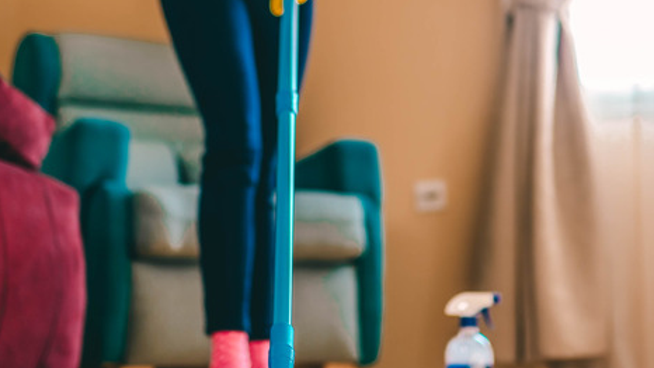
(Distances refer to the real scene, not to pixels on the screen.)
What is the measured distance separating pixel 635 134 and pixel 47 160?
5.29ft

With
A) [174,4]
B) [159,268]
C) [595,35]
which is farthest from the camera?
[595,35]

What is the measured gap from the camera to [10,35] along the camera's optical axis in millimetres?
3606

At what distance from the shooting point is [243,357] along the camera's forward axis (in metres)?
1.37

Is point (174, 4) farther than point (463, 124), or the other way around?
point (463, 124)

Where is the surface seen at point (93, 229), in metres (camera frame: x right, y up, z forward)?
(-0.53, -0.10, 2.23)

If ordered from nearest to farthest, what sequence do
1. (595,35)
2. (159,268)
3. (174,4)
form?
(174,4), (159,268), (595,35)

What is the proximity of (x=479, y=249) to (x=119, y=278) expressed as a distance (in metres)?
1.14

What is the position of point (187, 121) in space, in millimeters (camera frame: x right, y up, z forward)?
(-452, 202, 3195)

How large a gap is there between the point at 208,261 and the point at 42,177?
0.53m

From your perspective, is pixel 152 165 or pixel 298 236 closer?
pixel 298 236

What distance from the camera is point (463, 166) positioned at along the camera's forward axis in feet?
10.0

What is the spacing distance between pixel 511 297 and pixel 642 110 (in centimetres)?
63

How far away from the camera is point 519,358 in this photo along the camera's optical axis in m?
2.76

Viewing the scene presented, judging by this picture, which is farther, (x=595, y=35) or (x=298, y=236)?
(x=595, y=35)

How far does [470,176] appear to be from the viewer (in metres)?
3.03

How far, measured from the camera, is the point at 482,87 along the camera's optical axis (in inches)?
121

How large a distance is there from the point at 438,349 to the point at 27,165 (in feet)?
5.13

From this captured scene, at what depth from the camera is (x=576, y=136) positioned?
2.81 meters

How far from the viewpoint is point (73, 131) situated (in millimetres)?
2402

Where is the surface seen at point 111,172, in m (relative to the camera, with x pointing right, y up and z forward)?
(-0.52, 0.03, 2.37)

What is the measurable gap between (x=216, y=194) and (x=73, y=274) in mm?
487

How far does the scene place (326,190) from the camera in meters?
2.66
